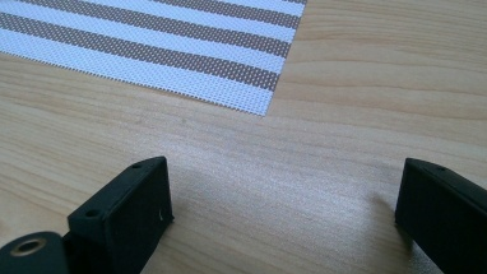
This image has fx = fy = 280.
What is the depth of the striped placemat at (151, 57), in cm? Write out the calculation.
Actual span ≈ 13.3 cm
Opposite edges: (22, 57), (284, 57)
Span in the image = 284 - 22 = 262 px
Depth = focal length * actual span / span in the image = 280 * 13.3 / 262 = 14.2 cm
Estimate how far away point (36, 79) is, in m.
0.133
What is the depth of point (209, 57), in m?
0.139
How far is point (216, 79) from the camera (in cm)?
13.2
